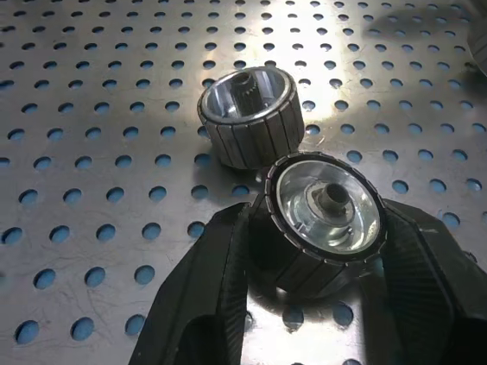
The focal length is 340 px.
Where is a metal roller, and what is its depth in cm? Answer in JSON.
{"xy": [250, 110], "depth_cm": 12.6}
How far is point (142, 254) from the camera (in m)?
0.113
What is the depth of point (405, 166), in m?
0.139
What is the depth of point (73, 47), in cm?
18.4
